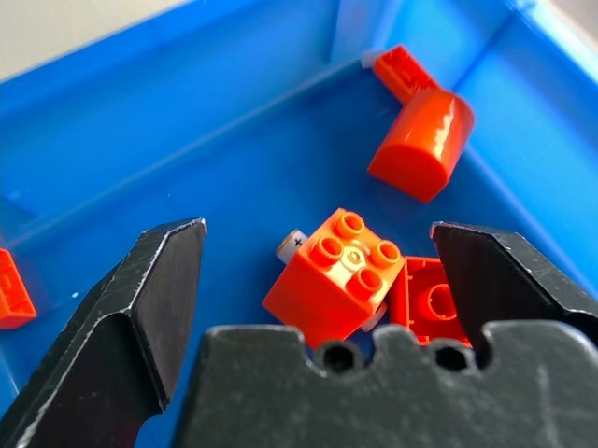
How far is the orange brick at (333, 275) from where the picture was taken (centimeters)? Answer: 11.9 centimeters
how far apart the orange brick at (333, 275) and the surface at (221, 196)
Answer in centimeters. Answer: 6.7 centimeters
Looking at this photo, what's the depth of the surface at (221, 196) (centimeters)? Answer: 16.0 centimeters
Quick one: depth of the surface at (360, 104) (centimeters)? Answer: 17.7 centimeters
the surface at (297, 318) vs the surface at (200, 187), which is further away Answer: the surface at (200, 187)
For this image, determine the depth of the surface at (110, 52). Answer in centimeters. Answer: 10.1 centimeters
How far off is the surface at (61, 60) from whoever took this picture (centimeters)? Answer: 9.6 centimeters
